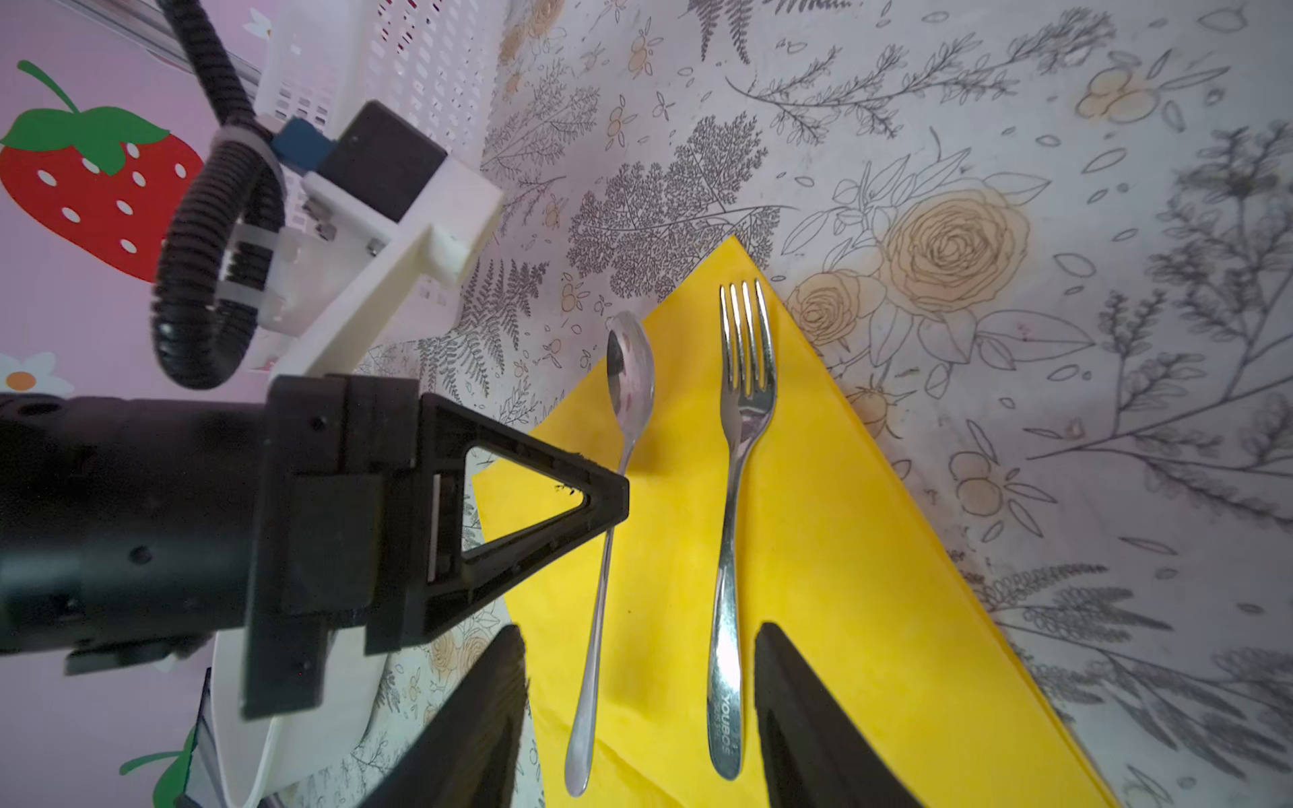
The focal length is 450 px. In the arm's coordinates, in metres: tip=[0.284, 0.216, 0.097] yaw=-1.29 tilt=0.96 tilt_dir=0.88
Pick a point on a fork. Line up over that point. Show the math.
Fork: pixel (747, 399)
Where the gripper would land: (783, 604)
Offset right in the picture ≈ -0.006 m
Offset up in the picture ≈ 0.068 m
Picture right, in the arm's axes = (cos(yaw), sin(yaw)) = (cos(-1.29), sin(-1.29)) = (0.277, -0.961)
Picture up, in the arm's axes = (-sin(yaw), cos(yaw)) = (0.961, 0.277)
Move = offset right · picture right + offset up · picture up = -0.006 · (0.277, -0.961) + 0.068 · (0.961, 0.277) = (0.064, 0.025) m
New position = tip + move = (0.284, 0.216) + (0.064, 0.025) = (0.348, 0.241) m
Distance to move = √(0.064² + 0.025²) = 0.069 m
Already lined up (within 0.02 m)? 0.069 ≥ 0.02, so no
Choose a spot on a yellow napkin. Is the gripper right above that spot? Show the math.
Yellow napkin: pixel (846, 570)
Where the gripper would land: (783, 604)
Offset right in the picture ≈ 0.022 m
Offset up in the picture ≈ 0.011 m
Picture right, in the arm's axes = (cos(yaw), sin(yaw)) = (cos(-1.29), sin(-1.29)) = (0.277, -0.961)
Picture up, in the arm's axes = (-sin(yaw), cos(yaw)) = (0.961, 0.277)
Move = offset right · picture right + offset up · picture up = 0.022 · (0.277, -0.961) + 0.011 · (0.961, 0.277) = (0.017, -0.018) m
New position = tip + move = (0.284, 0.216) + (0.017, -0.018) = (0.301, 0.198) m
Distance to move = √(0.017² + (-0.018)²) = 0.025 m
Lined up (within 0.02 m)? 0.025 ≥ 0.02, so no
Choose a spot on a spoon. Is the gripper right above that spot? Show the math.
Spoon: pixel (630, 365)
Where the gripper would land: (783, 604)
Offset right in the picture ≈ -0.037 m
Offset up in the picture ≈ 0.079 m
Picture right, in the arm's axes = (cos(yaw), sin(yaw)) = (cos(-1.29), sin(-1.29)) = (0.277, -0.961)
Picture up, in the arm's axes = (-sin(yaw), cos(yaw)) = (0.961, 0.277)
Move = offset right · picture right + offset up · picture up = -0.037 · (0.277, -0.961) + 0.079 · (0.961, 0.277) = (0.066, 0.057) m
New position = tip + move = (0.284, 0.216) + (0.066, 0.057) = (0.350, 0.273) m
Distance to move = √(0.066² + 0.057²) = 0.087 m
Lined up (within 0.02 m)? 0.087 ≥ 0.02, so no
